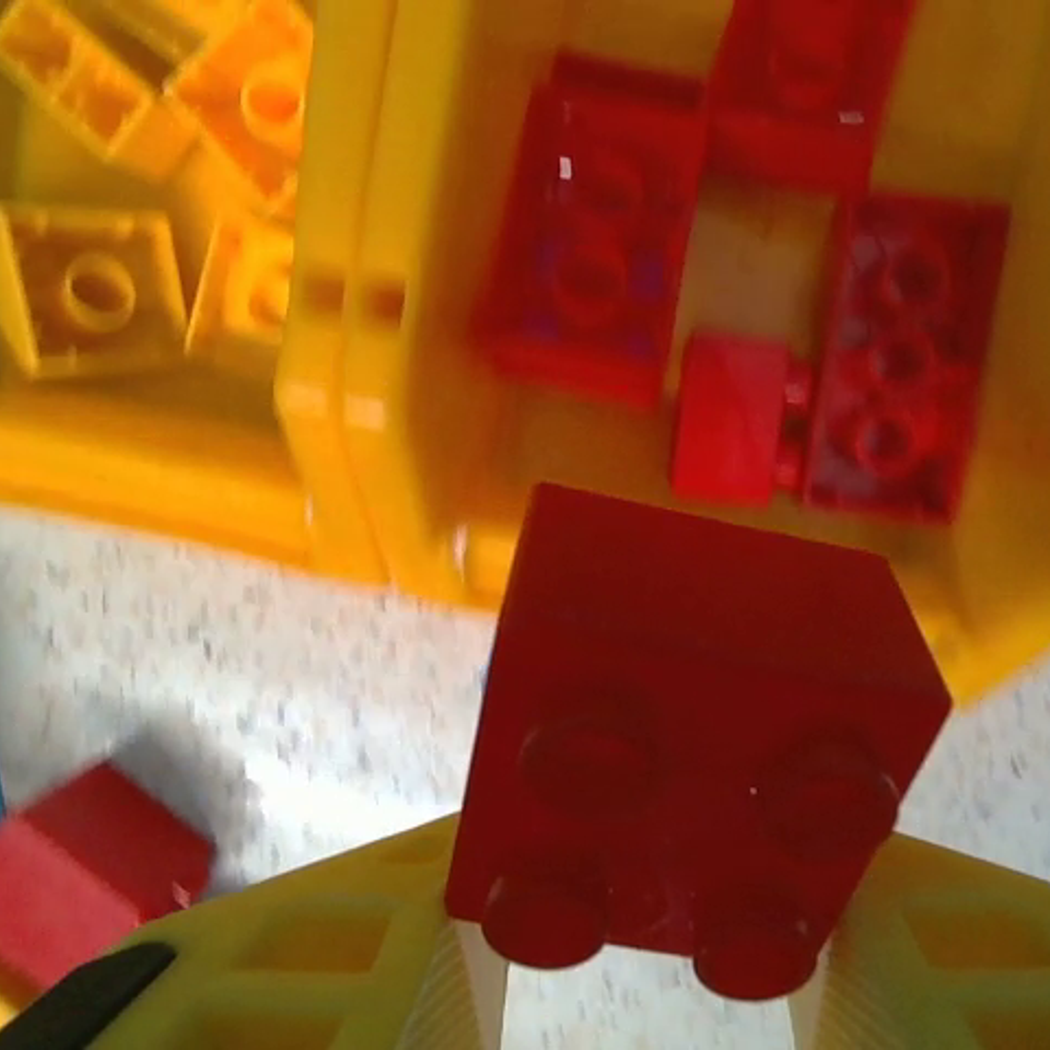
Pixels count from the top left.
At a 2cm opening, is the red lego at 718,701 narrow enough for the gripper fingers? Write 1 for yes and 0 for no.
0
right or left: to end up in the horizontal centre of the frame, which way does the red lego at 718,701 move?
left
